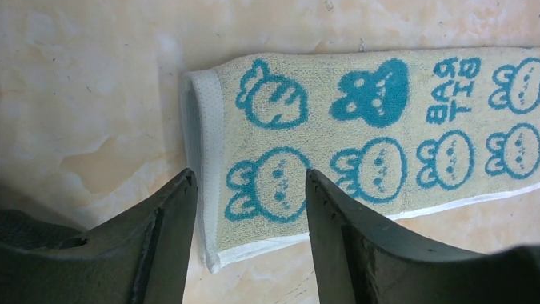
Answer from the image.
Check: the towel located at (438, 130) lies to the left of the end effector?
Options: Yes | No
No
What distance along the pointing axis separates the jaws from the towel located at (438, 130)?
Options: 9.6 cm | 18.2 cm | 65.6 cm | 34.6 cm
9.6 cm
